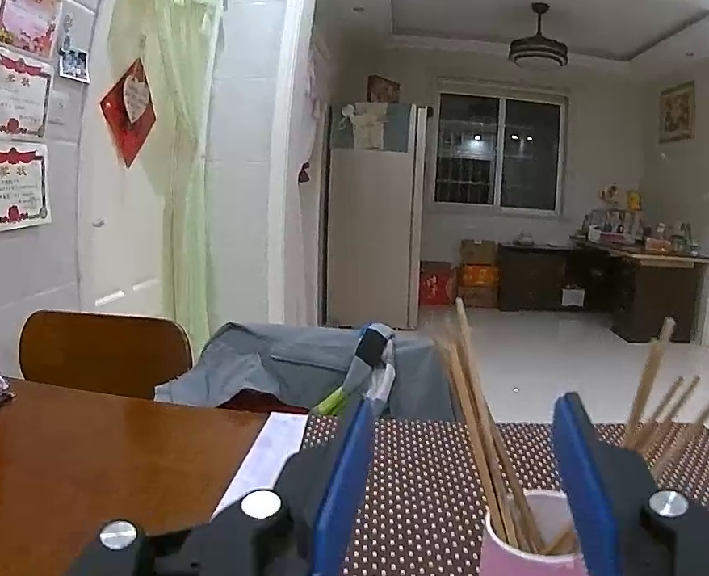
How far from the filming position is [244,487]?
486 mm

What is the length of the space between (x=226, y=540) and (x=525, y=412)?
2383 mm

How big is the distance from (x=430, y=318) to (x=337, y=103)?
194.2 cm

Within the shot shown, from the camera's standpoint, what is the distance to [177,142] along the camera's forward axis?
2.109 metres

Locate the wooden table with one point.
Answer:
(13, 511)

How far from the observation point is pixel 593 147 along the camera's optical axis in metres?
4.381

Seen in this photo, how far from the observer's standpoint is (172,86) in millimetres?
1877

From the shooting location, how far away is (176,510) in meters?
0.443

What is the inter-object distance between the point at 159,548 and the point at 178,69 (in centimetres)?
211.9

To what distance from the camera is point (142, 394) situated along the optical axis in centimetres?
84.8

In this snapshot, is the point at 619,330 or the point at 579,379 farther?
the point at 619,330

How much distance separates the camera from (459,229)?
187.65 inches

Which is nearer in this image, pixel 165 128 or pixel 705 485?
pixel 705 485

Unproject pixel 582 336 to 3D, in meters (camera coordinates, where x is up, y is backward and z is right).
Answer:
(-0.378, -3.475, 1.719)

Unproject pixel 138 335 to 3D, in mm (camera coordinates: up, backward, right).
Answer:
(-88, -876, -414)

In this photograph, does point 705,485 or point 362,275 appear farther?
point 362,275

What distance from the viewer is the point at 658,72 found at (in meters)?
3.701

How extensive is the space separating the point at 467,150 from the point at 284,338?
425.5 centimetres
